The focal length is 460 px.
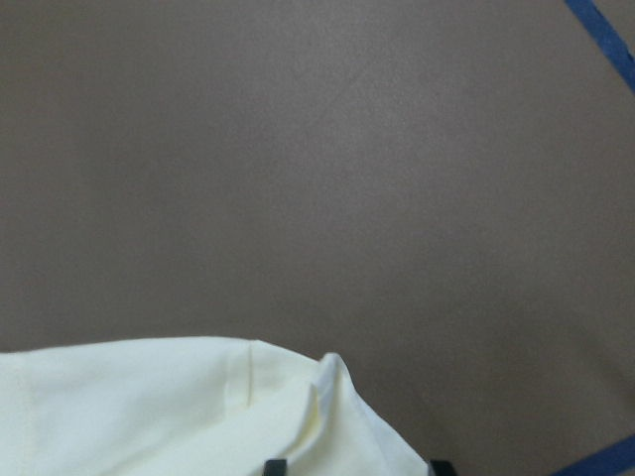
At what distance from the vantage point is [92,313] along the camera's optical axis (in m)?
0.210

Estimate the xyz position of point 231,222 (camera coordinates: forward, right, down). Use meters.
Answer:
(0.209, -0.040, -0.006)

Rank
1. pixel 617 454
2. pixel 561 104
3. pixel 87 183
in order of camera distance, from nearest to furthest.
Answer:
pixel 617 454 < pixel 561 104 < pixel 87 183

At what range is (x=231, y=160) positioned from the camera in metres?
0.215

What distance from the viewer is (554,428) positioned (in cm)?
17.5

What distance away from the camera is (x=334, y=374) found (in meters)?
0.179

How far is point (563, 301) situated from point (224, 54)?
0.626 ft

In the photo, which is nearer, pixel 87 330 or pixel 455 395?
pixel 455 395

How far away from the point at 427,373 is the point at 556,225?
0.081 meters

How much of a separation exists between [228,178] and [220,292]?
5.2cm

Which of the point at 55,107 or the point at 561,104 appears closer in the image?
the point at 561,104

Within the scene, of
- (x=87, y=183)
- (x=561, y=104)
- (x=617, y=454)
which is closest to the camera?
(x=617, y=454)

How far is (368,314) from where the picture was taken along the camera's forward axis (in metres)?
0.193

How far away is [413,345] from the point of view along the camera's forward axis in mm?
188

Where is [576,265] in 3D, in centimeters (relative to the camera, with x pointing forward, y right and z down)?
(18.6, 10.5, 1.2)

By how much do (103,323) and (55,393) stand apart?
3.7cm

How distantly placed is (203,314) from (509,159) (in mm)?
149

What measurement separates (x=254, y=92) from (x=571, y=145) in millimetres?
144

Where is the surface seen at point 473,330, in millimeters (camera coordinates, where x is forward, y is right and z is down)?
(186, 63, 38)

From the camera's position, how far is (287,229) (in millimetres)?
205

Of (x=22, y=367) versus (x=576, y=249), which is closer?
(x=576, y=249)

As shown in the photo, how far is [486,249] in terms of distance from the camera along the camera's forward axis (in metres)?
0.192

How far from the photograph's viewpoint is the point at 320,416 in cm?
17.3
